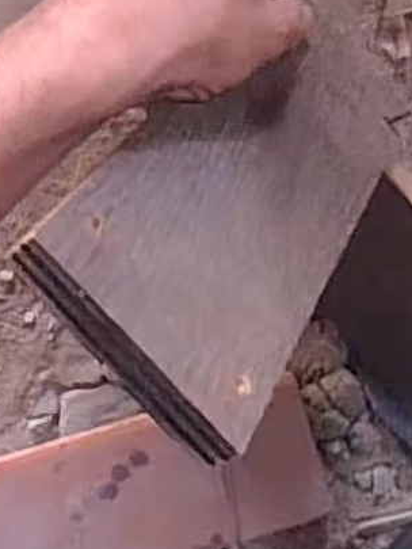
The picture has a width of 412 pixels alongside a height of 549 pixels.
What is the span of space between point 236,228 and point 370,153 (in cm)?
9.8

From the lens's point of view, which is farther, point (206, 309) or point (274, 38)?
point (274, 38)

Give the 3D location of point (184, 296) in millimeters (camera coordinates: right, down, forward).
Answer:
(-6, 6, 239)

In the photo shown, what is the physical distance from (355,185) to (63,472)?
0.218 metres

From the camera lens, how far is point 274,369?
0.248m

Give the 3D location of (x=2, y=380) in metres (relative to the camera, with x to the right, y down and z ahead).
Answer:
(-0.108, 0.055, 0.442)

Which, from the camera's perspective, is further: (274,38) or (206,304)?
(274,38)

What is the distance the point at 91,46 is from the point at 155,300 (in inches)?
2.91

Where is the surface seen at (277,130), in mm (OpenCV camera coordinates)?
(27, -54, 306)

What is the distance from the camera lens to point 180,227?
9.83 inches

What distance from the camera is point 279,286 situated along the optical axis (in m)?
0.265

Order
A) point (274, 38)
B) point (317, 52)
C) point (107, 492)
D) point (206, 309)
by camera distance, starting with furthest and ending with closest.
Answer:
point (107, 492) → point (317, 52) → point (274, 38) → point (206, 309)

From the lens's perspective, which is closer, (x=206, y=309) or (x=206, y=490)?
(x=206, y=309)

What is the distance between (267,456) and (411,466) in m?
0.086

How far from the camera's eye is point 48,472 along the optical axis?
431 millimetres

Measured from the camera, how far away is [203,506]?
0.445 m

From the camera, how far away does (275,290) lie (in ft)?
0.861

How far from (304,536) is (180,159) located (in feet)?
0.932

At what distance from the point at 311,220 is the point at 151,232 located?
76 mm

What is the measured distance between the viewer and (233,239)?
0.862ft

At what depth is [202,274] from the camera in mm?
247

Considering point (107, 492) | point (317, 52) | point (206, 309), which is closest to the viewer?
point (206, 309)

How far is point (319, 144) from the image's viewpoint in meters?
0.318
